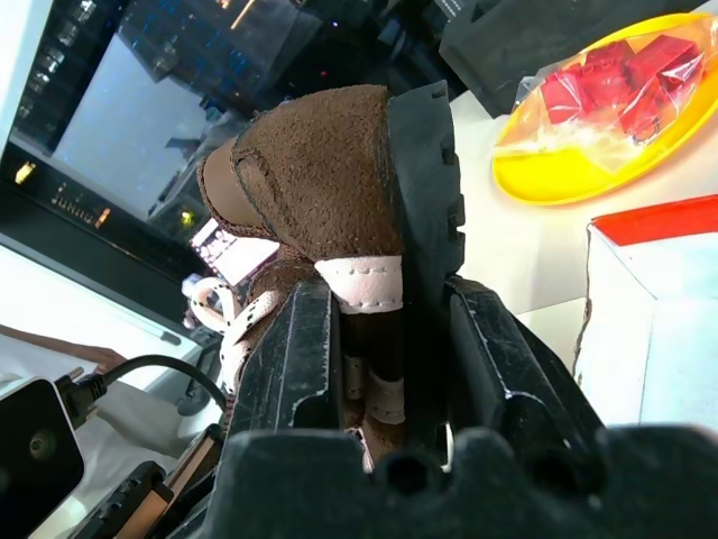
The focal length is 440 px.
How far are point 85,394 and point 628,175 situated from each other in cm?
36.4

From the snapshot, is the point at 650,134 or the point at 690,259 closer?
the point at 690,259

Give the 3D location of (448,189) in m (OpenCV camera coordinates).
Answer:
(0.020, -0.017, 0.093)

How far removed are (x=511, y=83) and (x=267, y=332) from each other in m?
0.53

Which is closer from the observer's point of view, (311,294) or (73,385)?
(311,294)

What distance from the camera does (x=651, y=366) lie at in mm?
236

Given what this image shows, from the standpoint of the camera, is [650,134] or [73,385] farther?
[650,134]

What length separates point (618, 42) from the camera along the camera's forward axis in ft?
1.21

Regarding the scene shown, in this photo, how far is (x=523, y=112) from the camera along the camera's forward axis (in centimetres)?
44.2

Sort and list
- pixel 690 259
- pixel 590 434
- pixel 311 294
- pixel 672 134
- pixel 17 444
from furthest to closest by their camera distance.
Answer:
pixel 672 134 → pixel 690 259 → pixel 17 444 → pixel 311 294 → pixel 590 434

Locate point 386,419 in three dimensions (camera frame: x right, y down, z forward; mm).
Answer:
(7, 33, 96)

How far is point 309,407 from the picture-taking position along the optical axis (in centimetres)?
6.1

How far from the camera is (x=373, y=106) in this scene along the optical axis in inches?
3.70

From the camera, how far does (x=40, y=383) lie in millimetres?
146

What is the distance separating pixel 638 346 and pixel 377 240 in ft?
0.74

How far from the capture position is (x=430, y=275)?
0.09m

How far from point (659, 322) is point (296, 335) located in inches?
9.85

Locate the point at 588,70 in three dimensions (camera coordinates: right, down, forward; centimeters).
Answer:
(19.9, -16.8, 37.0)

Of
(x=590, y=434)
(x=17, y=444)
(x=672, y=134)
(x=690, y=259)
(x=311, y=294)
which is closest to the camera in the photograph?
(x=590, y=434)

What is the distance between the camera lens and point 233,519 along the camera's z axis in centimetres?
4.7

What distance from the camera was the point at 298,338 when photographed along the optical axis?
2.80 inches

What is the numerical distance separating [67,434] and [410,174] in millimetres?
135

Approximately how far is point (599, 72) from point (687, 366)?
0.25 m
